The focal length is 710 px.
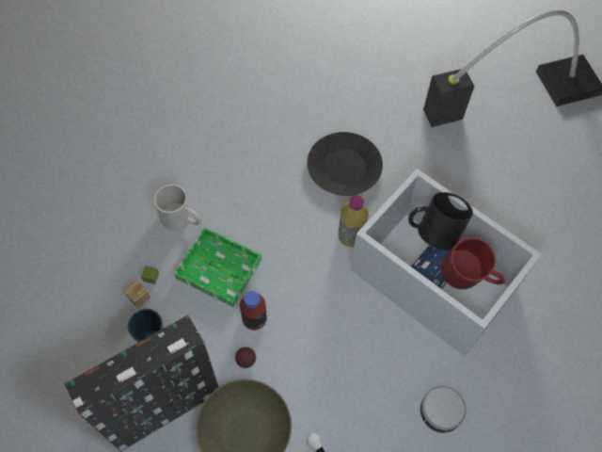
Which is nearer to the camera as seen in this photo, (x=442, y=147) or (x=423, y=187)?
(x=423, y=187)

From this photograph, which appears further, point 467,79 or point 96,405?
point 467,79

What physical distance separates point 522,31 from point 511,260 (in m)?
0.738

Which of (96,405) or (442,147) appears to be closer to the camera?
(96,405)

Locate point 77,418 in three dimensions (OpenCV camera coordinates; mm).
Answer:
(-436, 376, 1393)

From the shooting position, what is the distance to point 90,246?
5.148 feet

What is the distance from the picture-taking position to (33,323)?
4.868 feet

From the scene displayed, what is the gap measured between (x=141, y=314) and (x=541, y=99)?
109.7cm

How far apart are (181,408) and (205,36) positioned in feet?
3.207

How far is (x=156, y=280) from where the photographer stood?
1.530 meters

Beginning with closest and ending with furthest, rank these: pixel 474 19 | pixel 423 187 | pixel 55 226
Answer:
pixel 423 187
pixel 55 226
pixel 474 19

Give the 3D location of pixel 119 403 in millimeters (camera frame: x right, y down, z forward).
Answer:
(-294, 287, 1157)

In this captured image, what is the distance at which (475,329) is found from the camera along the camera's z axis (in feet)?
4.387

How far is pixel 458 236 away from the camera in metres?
1.415

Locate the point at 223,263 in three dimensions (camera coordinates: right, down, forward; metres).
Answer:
(-0.169, 0.081, 1.550)

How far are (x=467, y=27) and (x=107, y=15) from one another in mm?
950

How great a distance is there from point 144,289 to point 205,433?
32.6 centimetres

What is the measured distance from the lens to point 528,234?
159.4cm

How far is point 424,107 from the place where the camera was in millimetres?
1738

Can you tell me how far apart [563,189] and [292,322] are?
70.7cm

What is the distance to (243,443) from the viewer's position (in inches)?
53.98

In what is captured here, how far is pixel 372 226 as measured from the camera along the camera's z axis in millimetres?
1413

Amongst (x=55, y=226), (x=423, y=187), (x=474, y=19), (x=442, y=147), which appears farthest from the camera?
(x=474, y=19)
